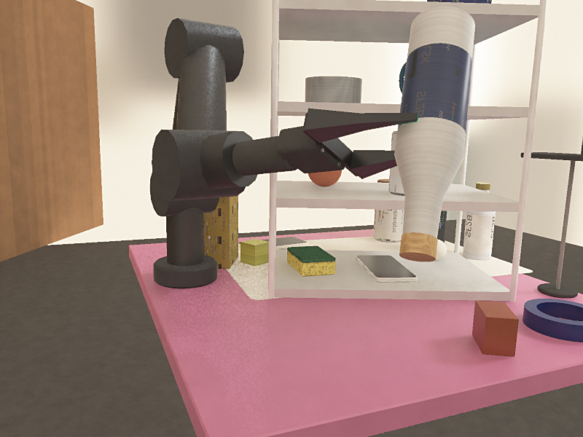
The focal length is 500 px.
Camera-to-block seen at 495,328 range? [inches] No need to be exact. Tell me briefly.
Estimated at 25in.
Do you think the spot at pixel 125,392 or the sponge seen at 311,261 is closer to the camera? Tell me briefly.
the sponge seen at 311,261
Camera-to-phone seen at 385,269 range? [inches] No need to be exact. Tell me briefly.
Its depth is about 36in.
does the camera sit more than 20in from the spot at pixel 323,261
Yes.
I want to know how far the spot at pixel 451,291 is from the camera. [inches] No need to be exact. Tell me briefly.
Estimated at 33in.
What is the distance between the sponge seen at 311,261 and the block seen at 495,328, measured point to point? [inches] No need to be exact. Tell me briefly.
About 14in, straight-line.
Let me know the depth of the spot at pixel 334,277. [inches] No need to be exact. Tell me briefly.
Roughly 35in from the viewpoint.
